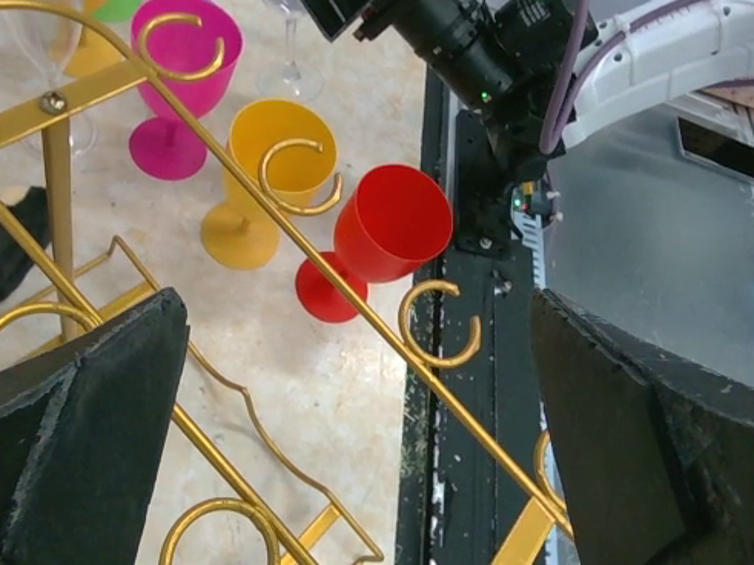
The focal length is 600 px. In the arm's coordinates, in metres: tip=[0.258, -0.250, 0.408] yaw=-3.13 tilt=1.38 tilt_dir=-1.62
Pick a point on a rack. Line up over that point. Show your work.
Rack: pixel (48, 112)
Where the gripper would land: (228, 477)
Error right in the picture ≈ -0.100 m
Error up in the picture ≈ 0.084 m
Picture right, in the arm's axes = (cos(yaw), sin(yaw)) = (cos(-3.13), sin(-3.13)) = (-1.000, -0.012)
Picture up, in the arm's axes = (-sin(yaw), cos(yaw)) = (0.012, -1.000)
Move = error right × picture right + error up × picture up = -0.100 × (-1.000, -0.012) + 0.084 × (0.012, -1.000) = (0.101, -0.083) m
Target = tip + move = (0.258, -0.250) + (0.101, -0.083) = (0.359, -0.333) m
Distance to move = √(0.101² + (-0.083)²) = 0.131 m
Already lined up (within 0.02 m)? 0.131 ≥ 0.02, so no
